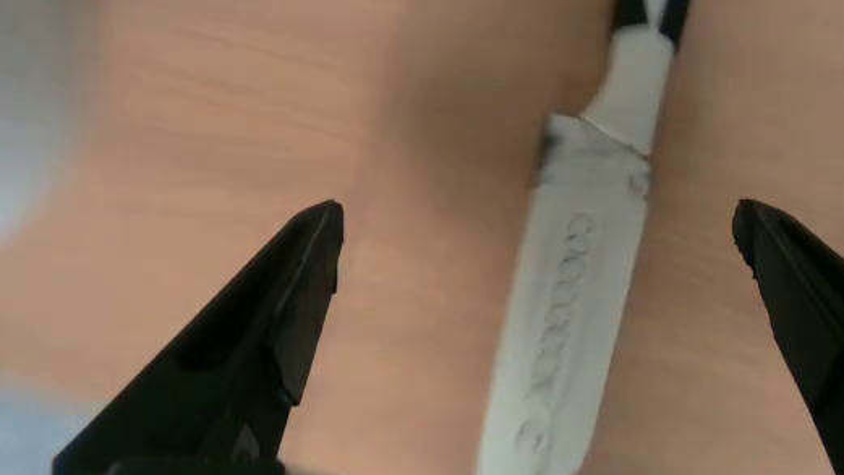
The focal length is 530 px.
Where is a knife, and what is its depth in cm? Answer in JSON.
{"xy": [579, 248], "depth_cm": 19.7}
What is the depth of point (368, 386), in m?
0.209
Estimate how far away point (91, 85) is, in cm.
23.0
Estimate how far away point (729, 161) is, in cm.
21.3
